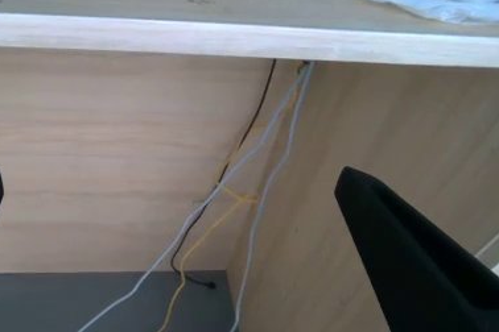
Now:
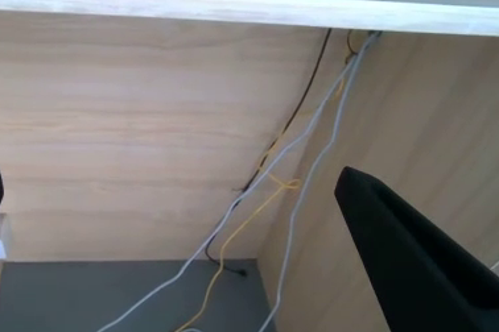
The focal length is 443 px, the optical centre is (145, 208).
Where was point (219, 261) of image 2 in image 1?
[181, 273]
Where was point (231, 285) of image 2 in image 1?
[199, 297]
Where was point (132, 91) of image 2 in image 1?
[80, 101]
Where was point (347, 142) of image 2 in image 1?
[302, 156]
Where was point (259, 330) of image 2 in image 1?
out of view
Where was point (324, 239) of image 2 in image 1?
[282, 254]
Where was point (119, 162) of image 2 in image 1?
[72, 173]
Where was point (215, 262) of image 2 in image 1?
[179, 274]
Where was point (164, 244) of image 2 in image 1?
[127, 256]
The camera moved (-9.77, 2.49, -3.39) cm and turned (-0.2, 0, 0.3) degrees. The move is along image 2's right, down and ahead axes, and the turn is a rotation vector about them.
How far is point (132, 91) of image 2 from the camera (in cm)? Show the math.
In image 1: (80, 101)
Lens distortion: small
Corrected for the turn = (80, 101) rotated by (0.2, 0, -0.3) degrees = (79, 100)
Parallax in x = 79 - 132 = -53 px
Pixels from centre = 79 - 145 = -66 px
Depth = (focal length × move right - pixels from centre × move ahead) / parallax = (443 × (-9.77) - (-66) × (-3.39)) / (-53) = (-4328.11 - 223.74) / (-53) = -4551.85 / (-53) = 85.9 cm
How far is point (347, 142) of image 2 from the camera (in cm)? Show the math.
In image 1: (302, 156)
Lens distortion: small
Corrected for the turn = (302, 156) rotated by (0.2, 0, -0.3) degrees = (302, 154)
Parallax in x = 302 - 347 = -45 px
Pixels from centre = 302 - 145 = 157 px
Depth = (focal length × move right - pixels from centre × move ahead) / parallax = (443 × (-9.77) - 157 × (-3.39)) / (-45) = (-4328.11 - (-532.23)) / (-45) = -3795.88 / (-45) = 84.4 cm
